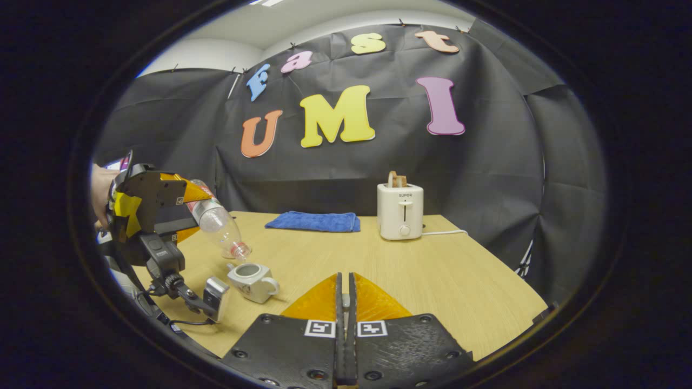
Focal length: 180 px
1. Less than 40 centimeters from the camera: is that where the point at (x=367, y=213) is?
No.
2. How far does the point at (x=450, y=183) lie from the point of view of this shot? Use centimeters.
58.4 centimeters.
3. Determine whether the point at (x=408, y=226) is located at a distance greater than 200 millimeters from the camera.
Yes.
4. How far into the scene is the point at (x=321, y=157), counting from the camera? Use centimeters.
75.3 centimeters.
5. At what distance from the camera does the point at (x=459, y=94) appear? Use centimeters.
44.5 centimeters.
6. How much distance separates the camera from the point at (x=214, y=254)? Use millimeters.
357 millimeters.
